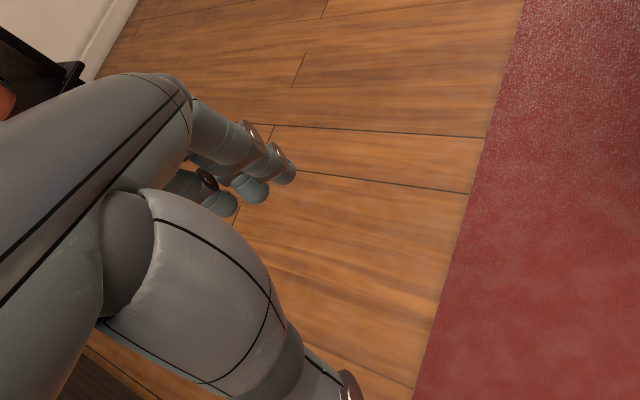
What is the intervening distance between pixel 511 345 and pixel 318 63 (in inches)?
35.60

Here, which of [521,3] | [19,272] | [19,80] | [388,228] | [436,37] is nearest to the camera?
[19,272]

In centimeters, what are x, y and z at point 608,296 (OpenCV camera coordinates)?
(45.1, 15.1, 65.6)

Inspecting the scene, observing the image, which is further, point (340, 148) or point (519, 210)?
point (340, 148)

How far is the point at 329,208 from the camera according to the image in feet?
3.311

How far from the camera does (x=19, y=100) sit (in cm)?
127.8

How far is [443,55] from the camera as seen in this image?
1.024 metres

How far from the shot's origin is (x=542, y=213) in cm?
75.2

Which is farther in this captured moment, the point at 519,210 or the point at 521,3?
the point at 521,3

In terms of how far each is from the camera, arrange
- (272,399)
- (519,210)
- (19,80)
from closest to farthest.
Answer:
1. (272,399)
2. (519,210)
3. (19,80)

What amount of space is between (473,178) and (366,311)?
350mm

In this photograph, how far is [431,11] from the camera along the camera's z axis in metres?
1.101

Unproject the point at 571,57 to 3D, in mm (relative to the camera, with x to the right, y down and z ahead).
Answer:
(505, -286, 842)

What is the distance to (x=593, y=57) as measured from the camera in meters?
0.820

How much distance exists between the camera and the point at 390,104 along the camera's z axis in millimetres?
1044

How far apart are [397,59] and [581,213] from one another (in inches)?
23.33

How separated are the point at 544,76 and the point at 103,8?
6.627 feet

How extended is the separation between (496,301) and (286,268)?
1.551 feet

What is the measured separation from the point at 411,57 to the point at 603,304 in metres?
0.704

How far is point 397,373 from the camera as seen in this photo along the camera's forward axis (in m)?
0.781

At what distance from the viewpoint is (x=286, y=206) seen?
1.079 m

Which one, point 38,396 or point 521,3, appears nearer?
point 38,396

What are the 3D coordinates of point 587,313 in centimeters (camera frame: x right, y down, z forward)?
(42.1, 17.9, 66.0)
